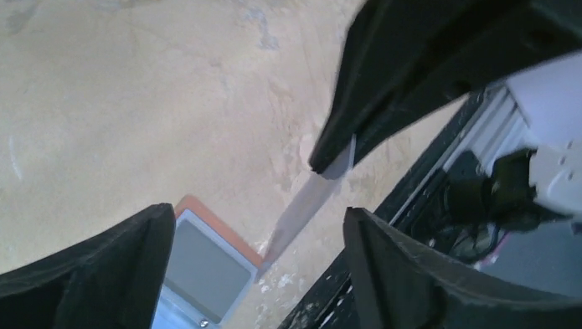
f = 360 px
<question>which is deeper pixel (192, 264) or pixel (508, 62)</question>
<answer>pixel (192, 264)</answer>
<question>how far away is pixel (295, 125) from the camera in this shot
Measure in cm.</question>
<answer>about 42.6 cm</answer>
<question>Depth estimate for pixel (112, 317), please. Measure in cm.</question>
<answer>about 9.1 cm</answer>
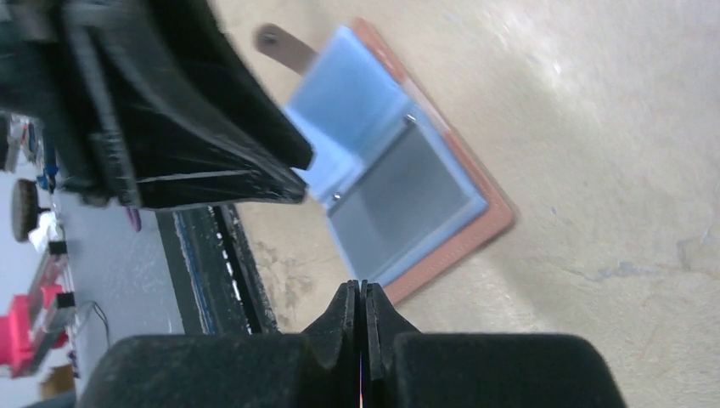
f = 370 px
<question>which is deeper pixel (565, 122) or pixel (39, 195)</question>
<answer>pixel (39, 195)</answer>
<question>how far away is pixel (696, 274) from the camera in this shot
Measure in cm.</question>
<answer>about 13.7 cm</answer>
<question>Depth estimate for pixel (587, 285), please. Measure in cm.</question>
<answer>about 16.0 cm</answer>
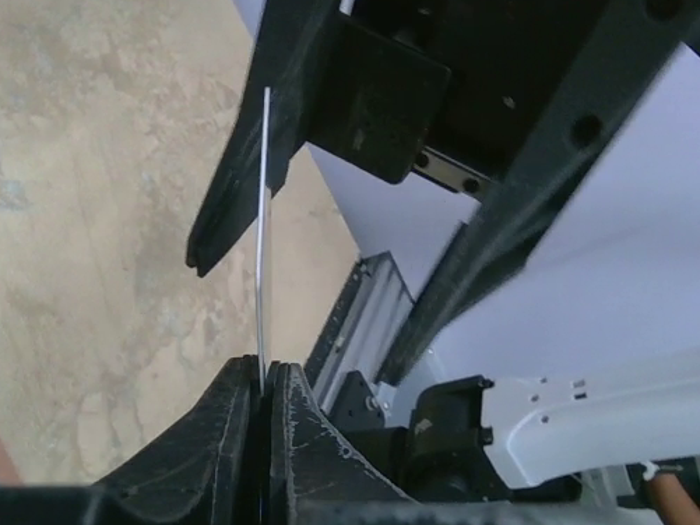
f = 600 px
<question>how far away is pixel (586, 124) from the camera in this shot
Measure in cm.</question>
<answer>about 16.2 cm</answer>
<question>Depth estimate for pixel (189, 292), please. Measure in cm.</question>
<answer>about 41.5 cm</answer>
